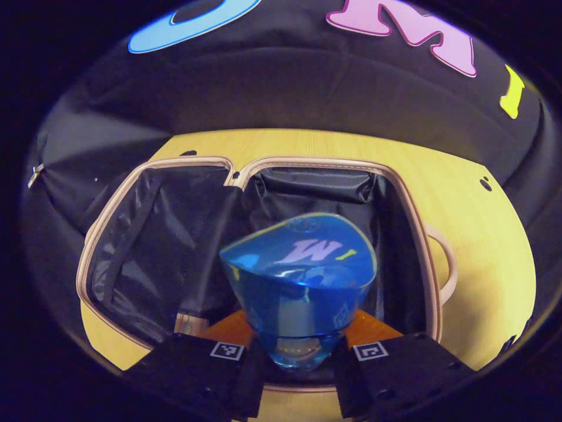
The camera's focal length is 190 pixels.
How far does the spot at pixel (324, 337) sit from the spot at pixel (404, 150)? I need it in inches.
19.6 inches

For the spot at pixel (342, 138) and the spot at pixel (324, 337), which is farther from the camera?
the spot at pixel (342, 138)

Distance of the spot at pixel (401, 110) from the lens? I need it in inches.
11.3 inches

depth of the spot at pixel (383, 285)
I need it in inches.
7.5 inches

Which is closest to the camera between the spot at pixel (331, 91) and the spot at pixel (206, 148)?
the spot at pixel (331, 91)

